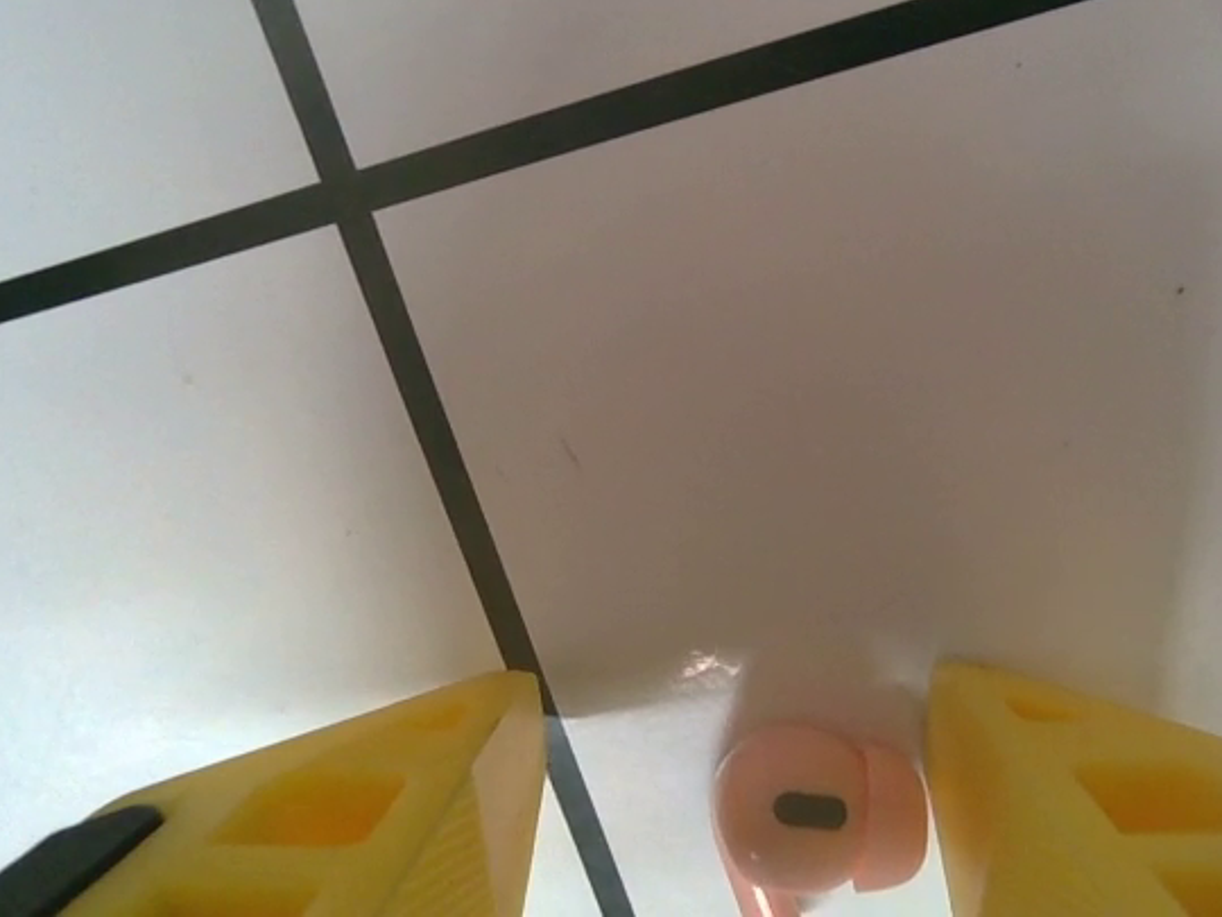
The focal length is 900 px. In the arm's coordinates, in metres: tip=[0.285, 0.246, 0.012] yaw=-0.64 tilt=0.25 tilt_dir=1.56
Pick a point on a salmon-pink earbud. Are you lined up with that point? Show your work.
Salmon-pink earbud: pixel (818, 809)
Spot straight below the gripper: (737, 699)
Error right in the picture ≈ 0.009 m
Error up in the picture ≈ -0.008 m
Picture right, in the arm's axes = (cos(yaw), sin(yaw)) = (cos(-0.64), sin(-0.64)) = (0.802, -0.597)
Picture up, in the arm's axes = (-sin(yaw), cos(yaw)) = (0.597, 0.802)
Move = error right × picture right + error up × picture up = 0.009 × (0.802, -0.597) + (-0.008) × (0.597, 0.802) = (0.002, -0.012) m
Goal = tip + move = (0.285, 0.246) + (0.002, -0.012) = (0.287, 0.234) m
Length of the move = √(0.002² + (-0.012)²) = 0.012 m
Lined up (within 0.02 m)? 0.012 < 0.02, so yes
